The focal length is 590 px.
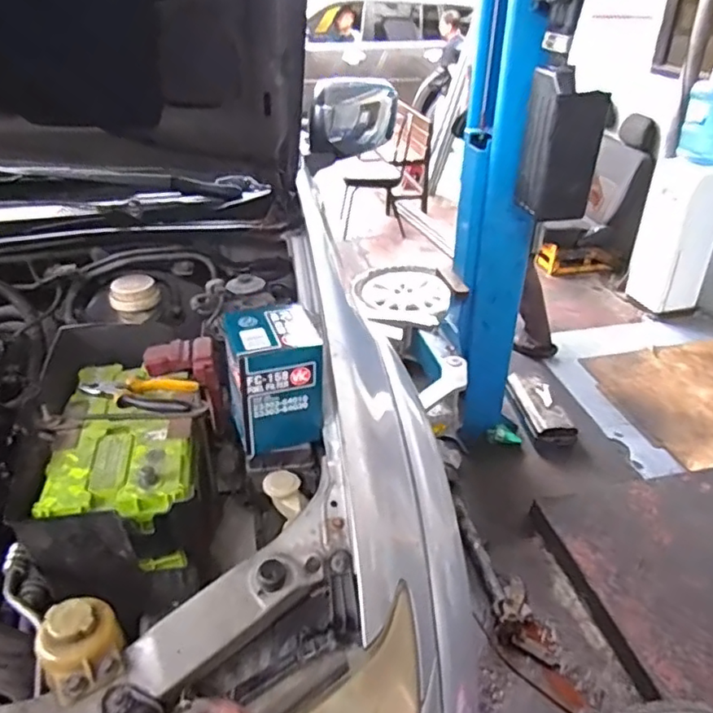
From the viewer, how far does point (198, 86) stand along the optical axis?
0.885 meters

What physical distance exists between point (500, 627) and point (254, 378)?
1.481m

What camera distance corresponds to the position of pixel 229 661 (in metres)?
0.610

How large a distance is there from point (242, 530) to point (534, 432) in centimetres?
180.8

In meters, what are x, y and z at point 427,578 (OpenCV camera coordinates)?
(0.096, 0.297, 0.797)

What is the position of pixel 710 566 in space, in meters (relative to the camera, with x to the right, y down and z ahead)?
(1.128, 0.671, 1.891)

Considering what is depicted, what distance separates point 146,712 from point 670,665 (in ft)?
5.377

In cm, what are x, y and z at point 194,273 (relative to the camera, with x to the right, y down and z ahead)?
(-30.9, -15.9, 112.7)

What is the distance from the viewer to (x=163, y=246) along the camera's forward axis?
1101 millimetres

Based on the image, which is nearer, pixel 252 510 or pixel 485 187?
pixel 252 510

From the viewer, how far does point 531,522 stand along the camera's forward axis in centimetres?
213.3

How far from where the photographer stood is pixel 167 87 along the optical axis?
868 millimetres

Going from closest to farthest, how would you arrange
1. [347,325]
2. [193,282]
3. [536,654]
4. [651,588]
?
[347,325] < [193,282] < [536,654] < [651,588]

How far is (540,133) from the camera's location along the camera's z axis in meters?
1.710

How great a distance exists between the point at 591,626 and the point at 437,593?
4.339ft

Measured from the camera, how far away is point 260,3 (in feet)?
2.164

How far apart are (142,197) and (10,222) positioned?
22.7cm

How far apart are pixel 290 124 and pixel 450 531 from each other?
694mm

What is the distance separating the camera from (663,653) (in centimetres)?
168.8

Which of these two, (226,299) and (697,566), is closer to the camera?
(226,299)

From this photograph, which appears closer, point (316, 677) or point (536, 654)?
point (316, 677)

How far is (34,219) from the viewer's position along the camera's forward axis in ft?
3.500

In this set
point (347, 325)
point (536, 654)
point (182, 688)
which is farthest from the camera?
point (536, 654)
